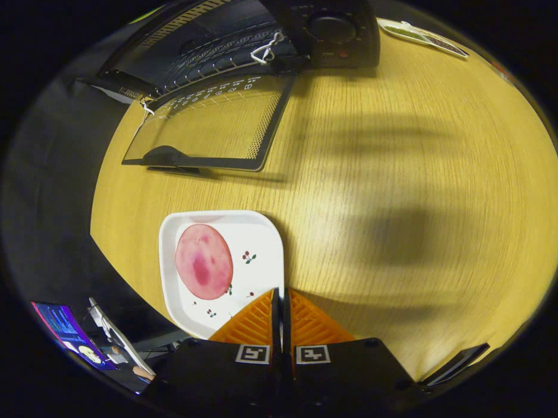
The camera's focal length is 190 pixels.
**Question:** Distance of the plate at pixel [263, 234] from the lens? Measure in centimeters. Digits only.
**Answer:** 15.6

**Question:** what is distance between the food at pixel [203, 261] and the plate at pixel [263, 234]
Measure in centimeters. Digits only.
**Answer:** 7.4

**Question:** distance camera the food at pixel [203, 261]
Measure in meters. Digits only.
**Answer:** 0.176

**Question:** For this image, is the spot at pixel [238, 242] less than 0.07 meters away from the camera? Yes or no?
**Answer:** no

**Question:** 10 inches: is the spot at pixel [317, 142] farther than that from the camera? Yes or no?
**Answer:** no

